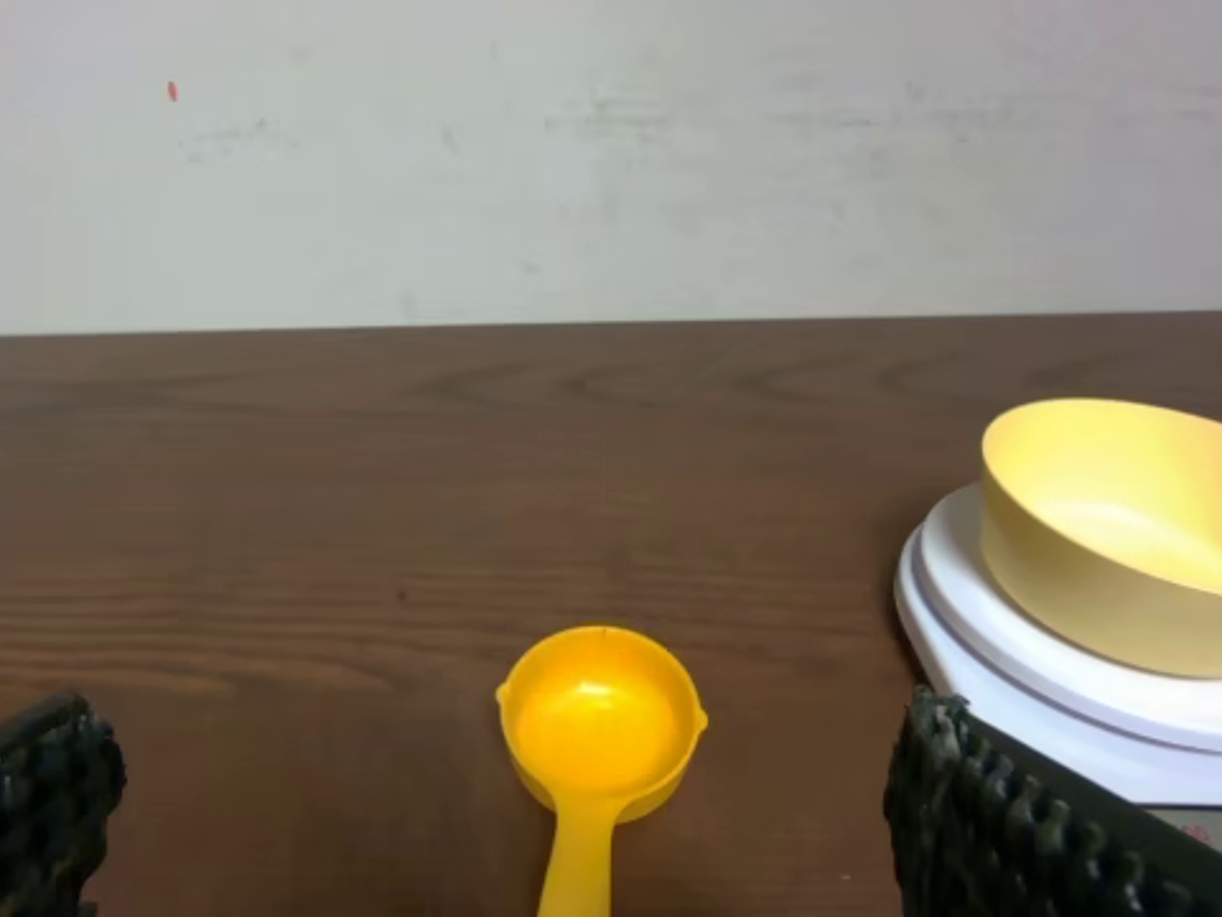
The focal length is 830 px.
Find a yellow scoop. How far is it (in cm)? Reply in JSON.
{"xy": [602, 717], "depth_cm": 29.0}
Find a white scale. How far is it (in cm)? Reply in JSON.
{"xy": [1197, 747], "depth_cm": 26.1}
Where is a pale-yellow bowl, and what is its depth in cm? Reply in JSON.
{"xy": [1151, 508], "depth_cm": 32.6}
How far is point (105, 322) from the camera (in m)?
0.60
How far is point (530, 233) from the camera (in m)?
0.58
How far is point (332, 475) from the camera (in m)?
0.45
